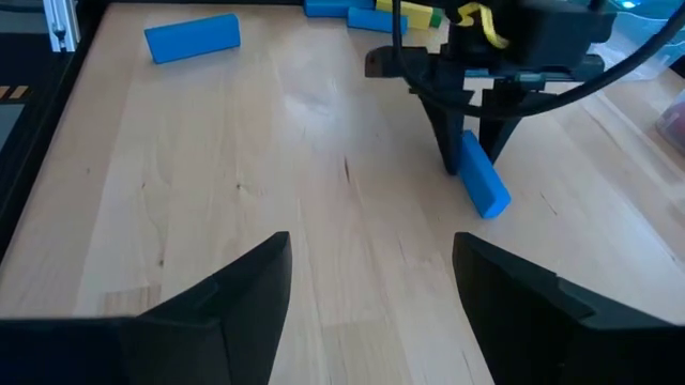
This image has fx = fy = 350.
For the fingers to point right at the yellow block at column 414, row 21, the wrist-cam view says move up.
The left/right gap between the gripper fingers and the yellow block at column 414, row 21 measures 84mm right.
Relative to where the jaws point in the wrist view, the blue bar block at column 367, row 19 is 103mm up.
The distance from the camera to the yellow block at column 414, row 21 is 450mm.
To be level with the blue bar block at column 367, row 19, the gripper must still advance 382mm.
